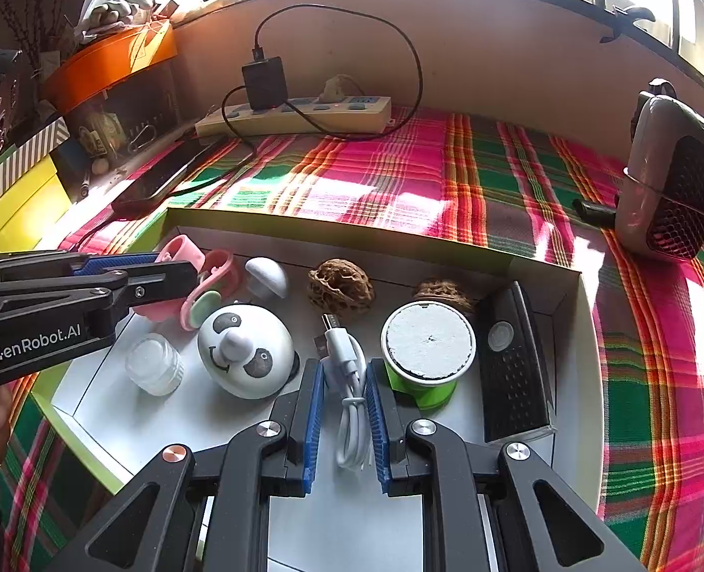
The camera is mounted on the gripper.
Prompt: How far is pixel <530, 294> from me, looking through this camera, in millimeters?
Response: 134 mm

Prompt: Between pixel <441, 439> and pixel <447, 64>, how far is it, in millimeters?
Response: 427 mm

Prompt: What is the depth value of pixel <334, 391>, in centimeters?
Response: 12.3 cm

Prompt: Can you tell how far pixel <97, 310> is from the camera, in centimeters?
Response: 7.2 cm

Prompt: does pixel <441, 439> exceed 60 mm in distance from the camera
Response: Yes

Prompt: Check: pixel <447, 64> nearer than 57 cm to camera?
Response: Yes

